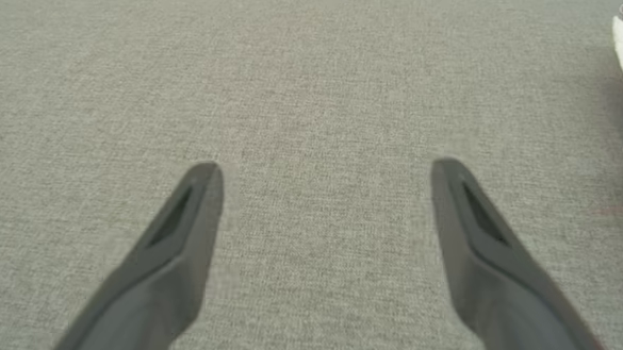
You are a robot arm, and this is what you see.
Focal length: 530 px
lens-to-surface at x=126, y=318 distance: 74mm
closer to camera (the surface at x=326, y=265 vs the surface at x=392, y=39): the surface at x=326, y=265
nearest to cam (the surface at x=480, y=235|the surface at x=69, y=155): the surface at x=480, y=235
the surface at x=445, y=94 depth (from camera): 277mm
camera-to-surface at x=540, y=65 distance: 298mm
